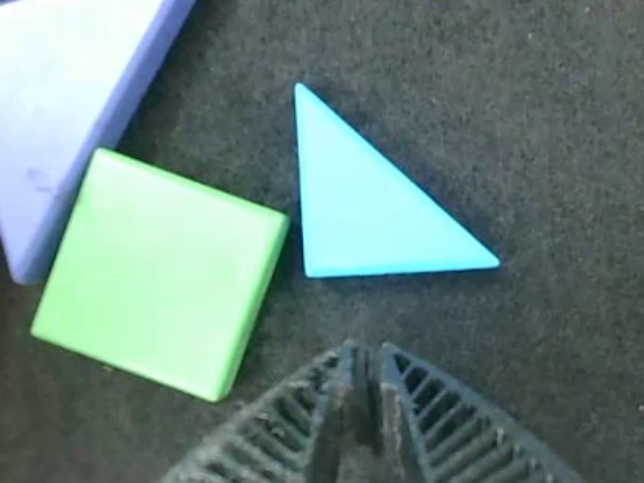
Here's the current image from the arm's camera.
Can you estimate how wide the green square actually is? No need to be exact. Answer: Roughly 0.04 m
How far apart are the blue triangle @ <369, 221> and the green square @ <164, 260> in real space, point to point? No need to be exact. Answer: Roughly 0.04 m
